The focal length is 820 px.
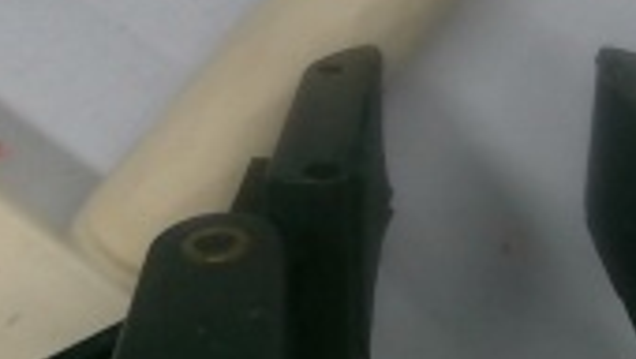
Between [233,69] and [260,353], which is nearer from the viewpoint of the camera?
[260,353]

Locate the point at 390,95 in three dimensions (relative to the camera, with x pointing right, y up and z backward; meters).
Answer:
(0.012, 0.013, -0.126)

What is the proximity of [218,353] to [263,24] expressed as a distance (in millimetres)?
70

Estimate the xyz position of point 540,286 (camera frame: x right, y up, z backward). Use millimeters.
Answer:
(33, -16, -120)

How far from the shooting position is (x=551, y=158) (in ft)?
0.408

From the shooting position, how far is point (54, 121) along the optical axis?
0.407 ft

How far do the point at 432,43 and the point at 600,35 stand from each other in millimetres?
29

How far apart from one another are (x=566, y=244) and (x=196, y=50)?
0.064 m

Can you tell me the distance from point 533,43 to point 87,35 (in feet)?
0.229

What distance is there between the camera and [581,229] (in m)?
0.122

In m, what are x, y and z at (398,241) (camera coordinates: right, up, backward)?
(0.012, -0.009, -0.121)

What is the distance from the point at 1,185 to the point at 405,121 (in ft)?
0.193

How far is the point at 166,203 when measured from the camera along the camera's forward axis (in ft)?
0.325

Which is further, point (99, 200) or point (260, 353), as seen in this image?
point (99, 200)

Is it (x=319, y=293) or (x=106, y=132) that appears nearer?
(x=319, y=293)

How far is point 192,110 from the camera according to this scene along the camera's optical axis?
11.9 centimetres

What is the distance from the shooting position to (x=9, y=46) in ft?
0.415

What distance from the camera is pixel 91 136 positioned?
0.406ft

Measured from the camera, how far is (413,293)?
0.394 ft

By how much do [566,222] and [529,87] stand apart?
0.022 meters

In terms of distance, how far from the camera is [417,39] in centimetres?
12.5
